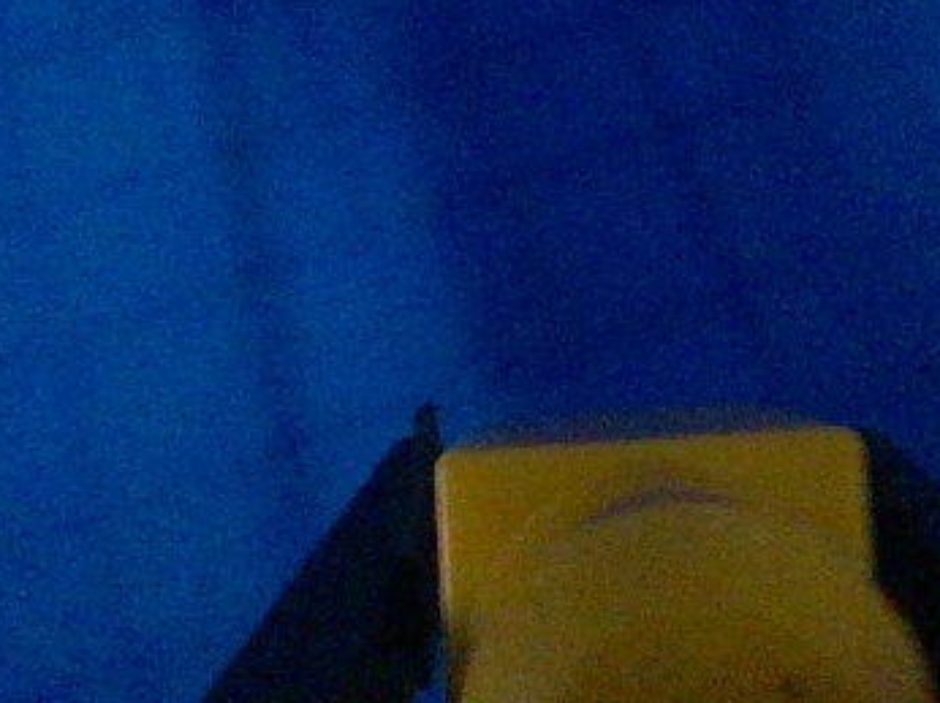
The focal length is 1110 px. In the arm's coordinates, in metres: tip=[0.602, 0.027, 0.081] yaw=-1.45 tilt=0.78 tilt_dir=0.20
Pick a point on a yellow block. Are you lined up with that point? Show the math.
Yellow block: at (675, 647)
Going straight down, the gripper lands at: (634, 492)
Error right in the picture ≈ 0.002 m
Error up in the picture ≈ -0.010 m
Picture right, in the arm's axes = (cos(yaw), sin(yaw)) = (cos(-1.45), sin(-1.45)) = (0.121, -0.993)
Picture up, in the arm's axes = (-sin(yaw), cos(yaw)) = (0.993, 0.121)
Move = error right · picture right + error up · picture up = 0.002 · (0.121, -0.993) + (-0.010) · (0.993, 0.121) = (-0.010, -0.003) m
Target = tip + move = (0.602, 0.027) + (-0.010, -0.003) = (0.592, 0.024) m
Distance to move = √((-0.010)² + (-0.003)²) = 0.010 m
Lined up (within 0.02 m)? 0.010 < 0.02, so yes
